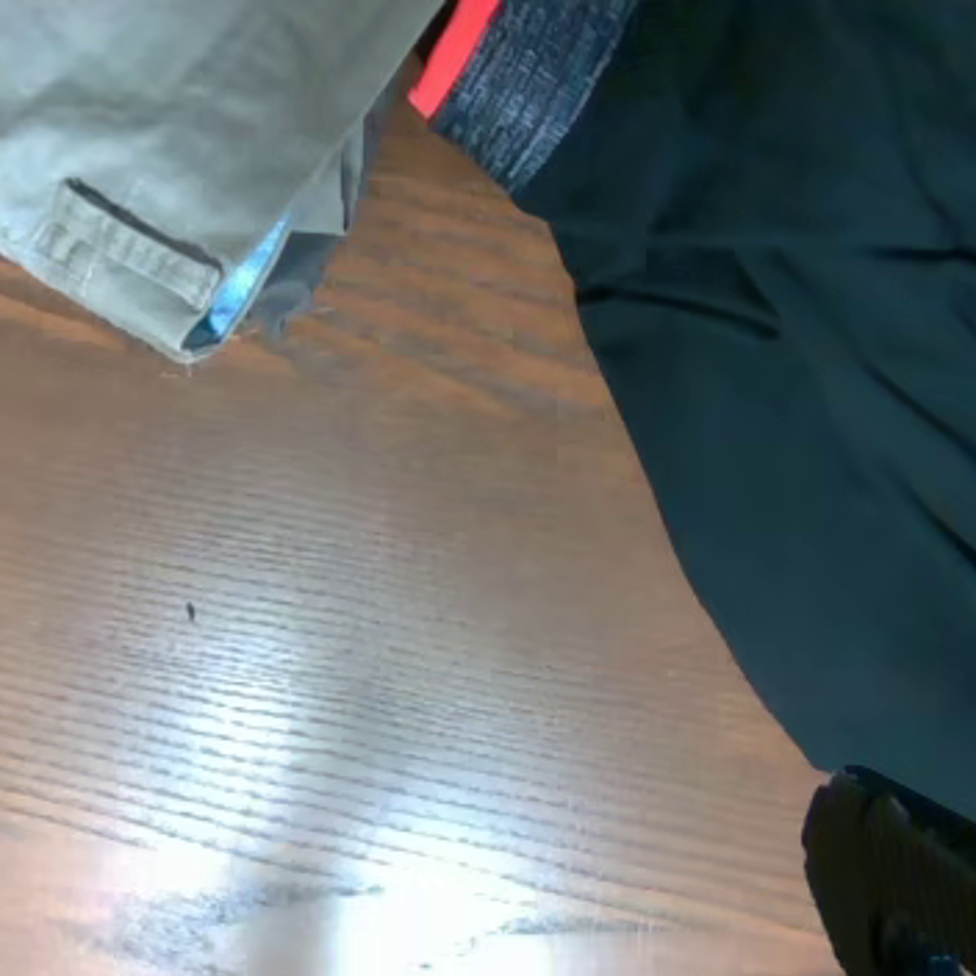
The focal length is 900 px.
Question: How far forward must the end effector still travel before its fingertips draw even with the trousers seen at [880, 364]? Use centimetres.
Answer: 21.8 centimetres.

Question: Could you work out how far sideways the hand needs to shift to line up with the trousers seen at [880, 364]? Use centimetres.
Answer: Right 16.5 centimetres.

